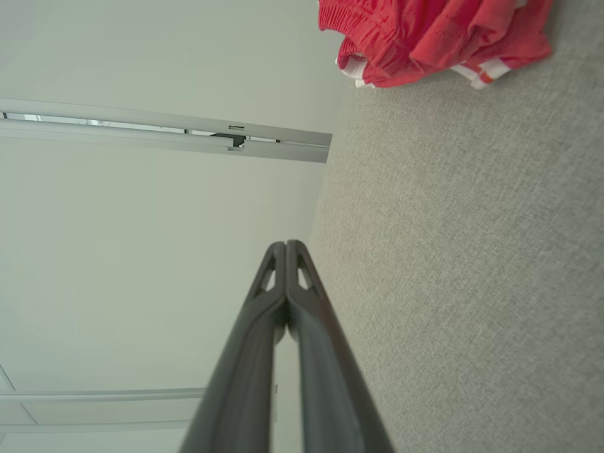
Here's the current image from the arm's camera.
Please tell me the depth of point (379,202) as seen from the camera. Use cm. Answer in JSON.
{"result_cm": 27.0}
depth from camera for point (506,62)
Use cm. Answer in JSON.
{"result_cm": 14.9}
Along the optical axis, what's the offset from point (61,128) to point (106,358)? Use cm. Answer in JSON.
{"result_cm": 34.3}
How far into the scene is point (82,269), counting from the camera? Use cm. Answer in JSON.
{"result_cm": 71.0}
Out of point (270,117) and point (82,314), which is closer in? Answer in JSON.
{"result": "point (270,117)"}
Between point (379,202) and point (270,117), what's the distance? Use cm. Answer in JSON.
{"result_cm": 42.0}
